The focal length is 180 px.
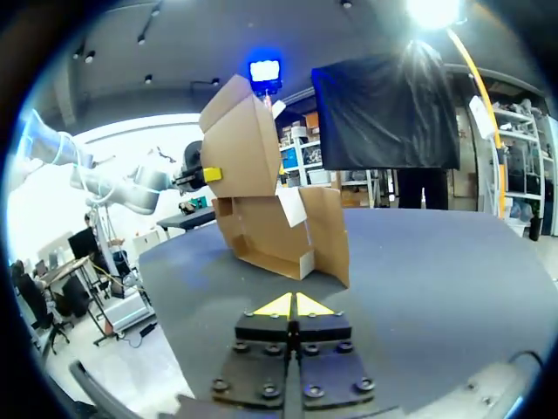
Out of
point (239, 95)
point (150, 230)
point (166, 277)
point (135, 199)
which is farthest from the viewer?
point (150, 230)

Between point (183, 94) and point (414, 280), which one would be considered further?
point (183, 94)

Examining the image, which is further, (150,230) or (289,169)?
(289,169)

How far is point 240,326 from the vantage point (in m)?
0.071

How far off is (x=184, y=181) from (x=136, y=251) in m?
2.721

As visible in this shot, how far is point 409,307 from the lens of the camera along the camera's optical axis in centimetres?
16.3

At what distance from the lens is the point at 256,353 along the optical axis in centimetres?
6.0

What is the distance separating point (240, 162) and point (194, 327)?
0.243m

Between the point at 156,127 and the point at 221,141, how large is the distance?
3.507 meters

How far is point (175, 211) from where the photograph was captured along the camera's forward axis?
108.35 inches

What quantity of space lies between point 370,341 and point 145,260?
68.4 centimetres

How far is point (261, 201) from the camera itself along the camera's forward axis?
1.057ft

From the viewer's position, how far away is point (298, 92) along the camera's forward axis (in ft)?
9.870

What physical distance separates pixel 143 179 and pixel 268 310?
545mm

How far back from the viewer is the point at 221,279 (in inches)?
12.20

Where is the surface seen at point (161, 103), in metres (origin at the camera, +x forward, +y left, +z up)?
(2.201, 2.446, 2.266)

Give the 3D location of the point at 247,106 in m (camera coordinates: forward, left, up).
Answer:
(0.197, 0.058, 0.152)

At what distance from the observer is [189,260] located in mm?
429

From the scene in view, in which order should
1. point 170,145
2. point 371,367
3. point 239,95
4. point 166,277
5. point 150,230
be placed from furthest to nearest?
point 170,145
point 150,230
point 166,277
point 239,95
point 371,367

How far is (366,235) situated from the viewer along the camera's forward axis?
1.314 ft

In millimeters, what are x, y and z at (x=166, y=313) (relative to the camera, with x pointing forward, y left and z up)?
(214, 200, -143)

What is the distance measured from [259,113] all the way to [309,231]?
182mm
